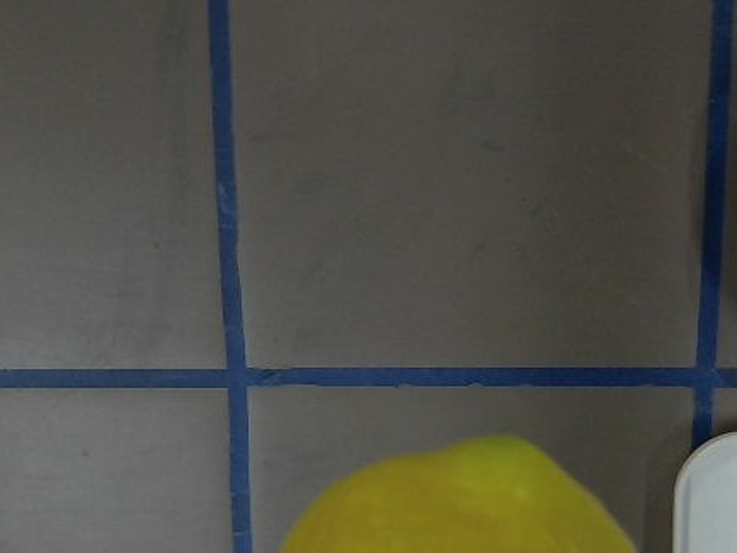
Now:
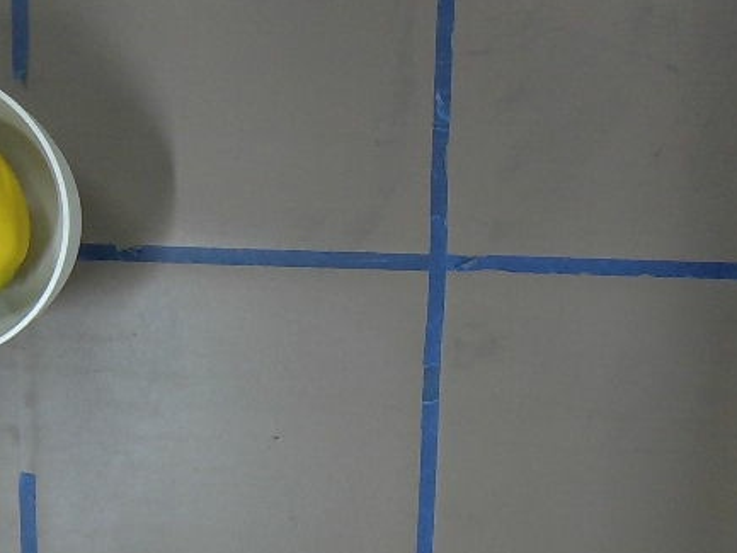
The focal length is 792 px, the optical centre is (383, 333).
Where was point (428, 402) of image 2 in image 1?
[237, 533]
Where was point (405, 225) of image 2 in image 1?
[196, 337]
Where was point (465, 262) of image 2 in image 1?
[268, 377]
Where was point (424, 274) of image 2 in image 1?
[222, 392]
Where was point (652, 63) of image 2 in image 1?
[469, 142]
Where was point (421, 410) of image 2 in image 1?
[230, 543]
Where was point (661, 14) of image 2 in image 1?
[475, 83]
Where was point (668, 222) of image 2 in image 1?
[498, 323]
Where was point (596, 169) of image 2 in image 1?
[411, 266]
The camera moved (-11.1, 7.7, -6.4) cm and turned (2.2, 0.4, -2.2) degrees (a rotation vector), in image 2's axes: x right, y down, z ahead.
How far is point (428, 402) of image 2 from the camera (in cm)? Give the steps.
In image 1: (237, 533)
Lens distortion: small
Corrected for the turn = (237, 533) rotated by (-2.2, -0.4, 2.2) degrees = (221, 560)
Disparity in x = 221 - 428 = -207 px
Pixels from centre = 221 - 383 = -162 px
Depth = (focal length × move right - pixels from centre × move ahead) / disparity = (792 × (-11.1) - (-162) × (-6.4)) / (-207) = (-8791.2 - 1036.8) / (-207) = -9828 / (-207) = 47.5 cm
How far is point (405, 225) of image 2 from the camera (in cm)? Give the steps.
In image 1: (196, 337)
Lens distortion: small
Corrected for the turn = (196, 337) rotated by (-2.2, -0.4, 2.2) degrees = (189, 360)
Disparity in x = 189 - 405 = -216 px
Pixels from centre = 189 - 383 = -194 px
Depth = (focal length × move right - pixels from centre × move ahead) / disparity = (792 × (-11.1) - (-194) × (-6.4)) / (-216) = (-8791.2 - 1241.6) / (-216) = -10032.8 / (-216) = 46.4 cm
